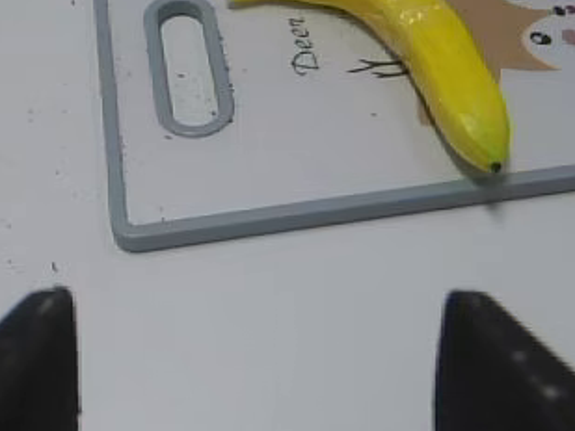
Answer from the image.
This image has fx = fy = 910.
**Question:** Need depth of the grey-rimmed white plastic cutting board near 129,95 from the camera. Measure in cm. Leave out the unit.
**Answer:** 47.5

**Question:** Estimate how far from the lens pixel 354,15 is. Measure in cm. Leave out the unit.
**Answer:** 50.1

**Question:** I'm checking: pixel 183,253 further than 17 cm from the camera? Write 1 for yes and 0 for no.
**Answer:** 1

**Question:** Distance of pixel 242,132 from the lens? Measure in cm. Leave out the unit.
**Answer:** 46.1

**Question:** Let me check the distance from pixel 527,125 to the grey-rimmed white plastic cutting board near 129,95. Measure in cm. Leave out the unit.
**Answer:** 20.5

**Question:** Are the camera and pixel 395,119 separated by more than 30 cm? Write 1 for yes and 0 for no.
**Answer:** 1

